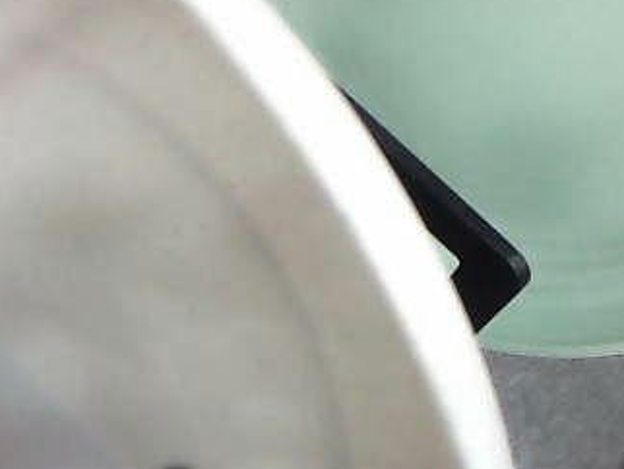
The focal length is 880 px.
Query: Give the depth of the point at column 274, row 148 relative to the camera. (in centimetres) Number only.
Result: 11.6
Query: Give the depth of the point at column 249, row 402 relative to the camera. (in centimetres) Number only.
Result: 14.2
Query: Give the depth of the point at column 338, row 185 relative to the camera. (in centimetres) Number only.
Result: 8.4
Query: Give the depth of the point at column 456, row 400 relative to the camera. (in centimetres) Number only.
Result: 8.8
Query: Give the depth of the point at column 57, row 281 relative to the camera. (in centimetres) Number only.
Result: 16.2
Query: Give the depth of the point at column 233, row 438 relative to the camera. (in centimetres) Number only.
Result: 14.7
